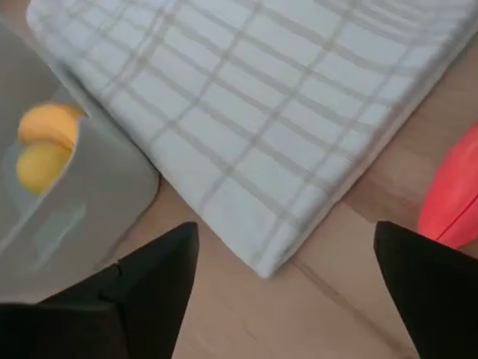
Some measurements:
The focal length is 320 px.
[request] If the gripper must move toward the yellow lemon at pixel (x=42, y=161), should it shift right or left in the camera image?
[reply] Left.
[request] Relative to the yellow lemon, which way, right or left in the camera view, is the gripper's sideways misalignment?
[reply] Right.
